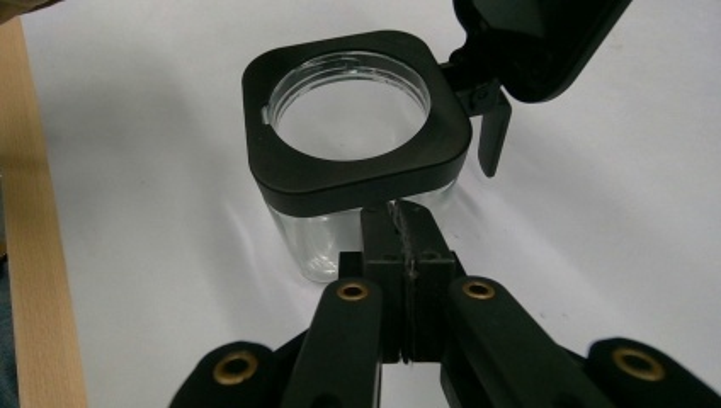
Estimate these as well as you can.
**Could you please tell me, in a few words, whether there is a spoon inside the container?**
No, there is no spoon.

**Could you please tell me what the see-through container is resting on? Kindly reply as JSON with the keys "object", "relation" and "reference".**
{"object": "see-through container", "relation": "on", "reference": "white surface"}

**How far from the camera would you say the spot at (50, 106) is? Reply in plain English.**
Around 25cm.

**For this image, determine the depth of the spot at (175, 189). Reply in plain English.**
Maybe 21cm.

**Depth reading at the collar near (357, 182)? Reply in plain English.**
Roughly 11cm.

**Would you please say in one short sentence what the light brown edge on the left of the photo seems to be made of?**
It seems to be made of wood.

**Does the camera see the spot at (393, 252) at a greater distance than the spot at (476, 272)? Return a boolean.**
false

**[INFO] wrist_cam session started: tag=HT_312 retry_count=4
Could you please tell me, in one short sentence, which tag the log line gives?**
The log line gives the tag HT_312.

